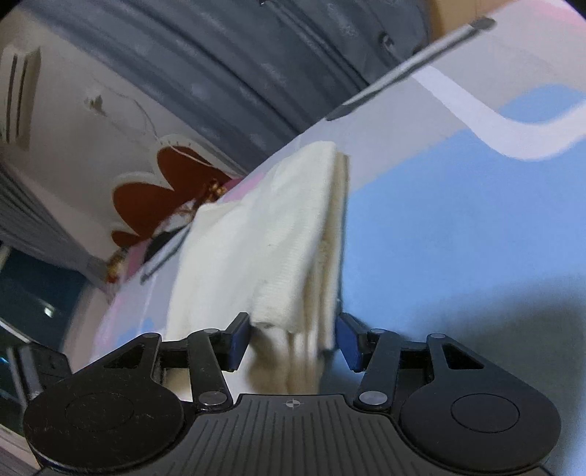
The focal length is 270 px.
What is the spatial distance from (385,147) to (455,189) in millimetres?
89

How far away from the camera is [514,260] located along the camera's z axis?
10.0cm

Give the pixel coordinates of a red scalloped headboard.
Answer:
[154, 194]

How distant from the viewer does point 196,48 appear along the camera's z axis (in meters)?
0.826

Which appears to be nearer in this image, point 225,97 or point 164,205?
point 225,97

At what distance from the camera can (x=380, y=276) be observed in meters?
0.152

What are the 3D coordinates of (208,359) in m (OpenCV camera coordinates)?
(-0.026, 0.033, 0.076)

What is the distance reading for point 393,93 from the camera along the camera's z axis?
24.6 cm

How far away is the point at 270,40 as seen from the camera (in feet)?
2.763

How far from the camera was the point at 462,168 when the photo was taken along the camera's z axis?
145mm

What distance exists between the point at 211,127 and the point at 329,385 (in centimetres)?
128.4

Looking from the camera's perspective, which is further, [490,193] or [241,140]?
[241,140]

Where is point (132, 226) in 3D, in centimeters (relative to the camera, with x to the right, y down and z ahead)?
(-120.7, -19.3, 179.5)

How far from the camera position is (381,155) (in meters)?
0.209

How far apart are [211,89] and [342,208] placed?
1.104 metres

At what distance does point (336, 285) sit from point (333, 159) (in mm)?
101

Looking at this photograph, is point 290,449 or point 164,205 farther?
point 164,205

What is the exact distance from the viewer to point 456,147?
6.16 inches
